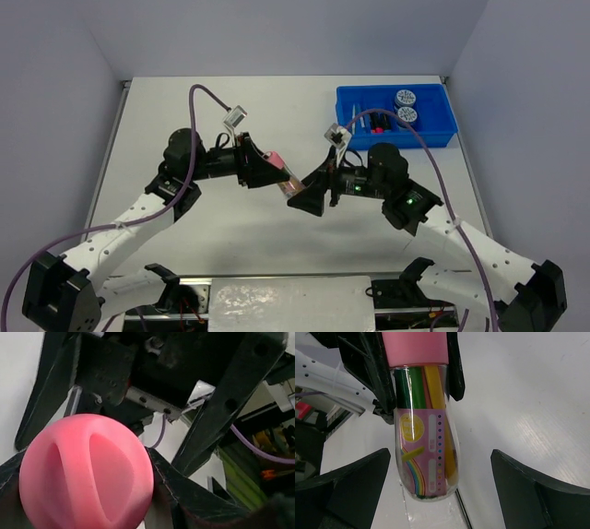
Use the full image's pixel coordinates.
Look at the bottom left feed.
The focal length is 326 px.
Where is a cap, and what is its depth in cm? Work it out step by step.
Pixel: (86, 480)
Endpoints: (18, 482), (153, 482)
Span in the image = 153 - 18 = 135 px
Actual span ≈ 4.3 cm
Depth = focal length * actual span / span in the image = 326 * 4.3 / 135 = 10.4 cm
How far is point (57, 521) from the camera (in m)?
0.098
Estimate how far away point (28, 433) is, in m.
0.202
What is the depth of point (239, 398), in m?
0.180
